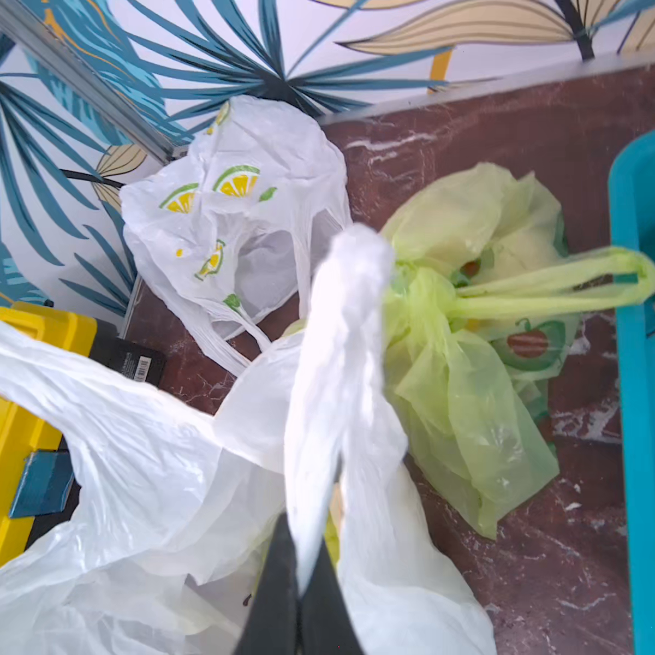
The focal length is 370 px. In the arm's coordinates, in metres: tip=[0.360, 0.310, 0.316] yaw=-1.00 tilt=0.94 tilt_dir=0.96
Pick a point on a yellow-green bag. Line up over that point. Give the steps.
Yellow-green bag: pixel (497, 228)
Where the gripper would land: (442, 496)
Gap right in the image ≈ 0.079 m
Gap up in the image ≈ 0.192 m
Image right, in the arm's axes = (cos(yaw), sin(yaw)) = (cos(-1.00), sin(-1.00)) = (0.540, -0.841)
Image up, in the arm's axes = (-sin(yaw), cos(yaw)) = (0.841, 0.540)
Move = gap right × image right + gap up × image up = 0.079 × (0.540, -0.841) + 0.192 × (0.841, 0.540) = (0.204, 0.037) m
Target = tip + move = (0.360, 0.310) + (0.204, 0.037) = (0.564, 0.347) m
Length of the move = √(0.204² + 0.037²) = 0.207 m
Lined up already (within 0.02 m)? 0.207 ≥ 0.02, so no
